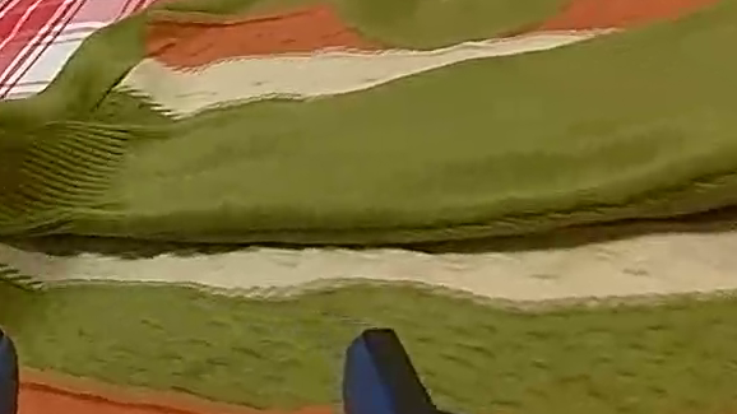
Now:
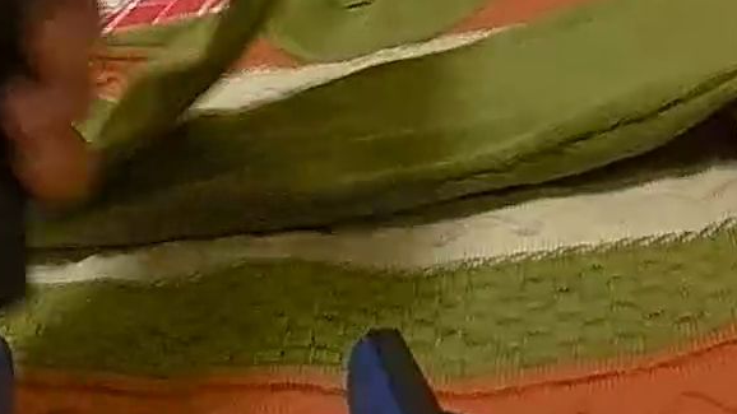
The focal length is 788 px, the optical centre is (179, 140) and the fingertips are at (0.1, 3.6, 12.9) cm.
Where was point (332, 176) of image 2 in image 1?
[428, 186]
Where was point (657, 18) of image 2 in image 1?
out of view
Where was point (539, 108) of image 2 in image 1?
[656, 134]
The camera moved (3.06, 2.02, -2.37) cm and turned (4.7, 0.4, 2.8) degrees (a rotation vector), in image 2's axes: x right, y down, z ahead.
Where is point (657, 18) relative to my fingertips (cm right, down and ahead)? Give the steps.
Match in image 1: out of view, so can't triangulate
Estimated depth ≈ 26.5 cm
Right of the camera ≈ 18.8 cm
Down from the camera ≈ -4.8 cm
From the fingertips = (right, down, depth) − fingertips = (18.8, -4.8, 26.5) − (0.1, 3.6, 12.9) = (18.7, -8.4, 13.6) cm
Between the fingers? no
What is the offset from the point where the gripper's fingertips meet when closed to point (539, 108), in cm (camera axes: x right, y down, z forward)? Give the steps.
Match in image 1: (656, 134)
Lens distortion: too large to triangulate
Estimated depth ≈ 24.9 cm
Right of the camera ≈ 12.3 cm
Down from the camera ≈ -1.1 cm
From the fingertips = (right, down, depth) − fingertips = (12.3, -1.1, 24.9) − (0.1, 3.6, 12.9) = (12.2, -4.7, 12.0) cm
Between the fingers? no
